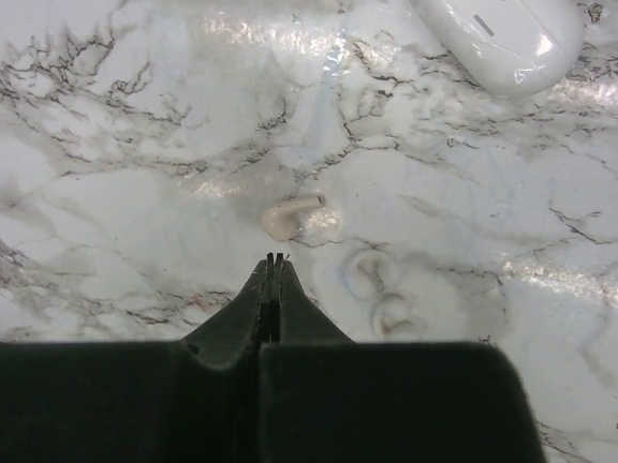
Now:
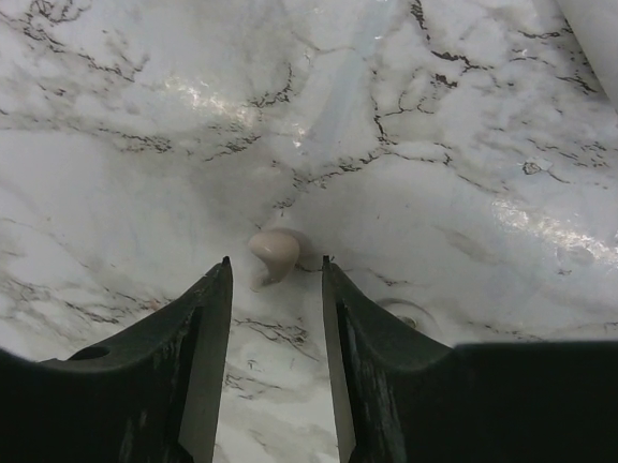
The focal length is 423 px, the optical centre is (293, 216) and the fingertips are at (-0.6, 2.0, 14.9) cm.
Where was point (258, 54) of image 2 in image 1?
[262, 94]
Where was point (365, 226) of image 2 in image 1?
[349, 204]
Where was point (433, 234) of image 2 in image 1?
[398, 201]
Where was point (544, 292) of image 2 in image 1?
[484, 233]
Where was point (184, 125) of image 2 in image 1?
[216, 150]
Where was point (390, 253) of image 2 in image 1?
[369, 222]
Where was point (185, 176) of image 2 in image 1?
[218, 187]
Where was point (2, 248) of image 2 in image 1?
[78, 270]
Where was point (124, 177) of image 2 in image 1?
[174, 195]
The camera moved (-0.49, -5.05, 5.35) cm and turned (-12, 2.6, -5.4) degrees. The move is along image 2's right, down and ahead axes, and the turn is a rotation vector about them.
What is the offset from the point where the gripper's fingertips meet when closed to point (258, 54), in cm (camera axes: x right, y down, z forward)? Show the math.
Same point in image 1: (262, 94)
Lens distortion: small
With the camera's turn undone = (262, 94) rotated by (12, -2.6, 5.4) degrees = (256, -14)
Shift in y = -14 − 54 = -68 px
Pixels from centre = -14 − 216 = -230 px
Depth = (focal length × move down − pixels from centre × move ahead) ÷ shift = (423 × (-5.05) − (-230) × 5.35) ÷ (-68) = (-2136.15 − (-1230.5)) ÷ (-68) = -905.65 ÷ (-68) = 13.3 cm
Right of the camera = (x − centre x) × depth ÷ focal length = (258 − 293) × 13.3 ÷ 423 = -1.1 cm
Down from the camera = (y − centre y) × depth ÷ focal length = (54 − 216) × 13.3 ÷ 423 = -5.1 cm
Offset = (right, down, depth) − fingertips = (-1.1, -5.1, 13.3) − (-0.6, 2.0, 14.9) = (-0.5, -7.1, -1.6) cm
If I closed now, would that point be between the fingertips? no
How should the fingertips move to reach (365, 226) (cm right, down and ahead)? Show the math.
Same point in image 1: (349, 204)
Lens distortion: small
With the camera's turn undone = (349, 204) rotated by (12, -2.6, 5.4) degrees = (336, 119)
Shift in y = 119 − 226 = -107 px
Pixels from centre = 119 − 216 = -97 px
Depth = (focal length × move down − pixels from centre × move ahead) ÷ shift = (423 × (-5.05) − (-97) × 5.35) ÷ (-107) = (-2136.15 − (-518.95)) ÷ (-107) = -1617.2 ÷ (-107) = 15.1 cm
Right of the camera = (x − centre x) × depth ÷ focal length = (365 − 293) × 15.1 ÷ 423 = 2.6 cm
Down from the camera = (y − centre y) × depth ÷ focal length = (226 − 216) × 15.1 ÷ 423 = 0.4 cm
Offset = (right, down, depth) − fingertips = (2.6, 0.4, 15.1) − (-0.6, 2.0, 14.9) = (3.2, -1.6, 0.2) cm
If I closed now, would that point be between the fingertips? maybe
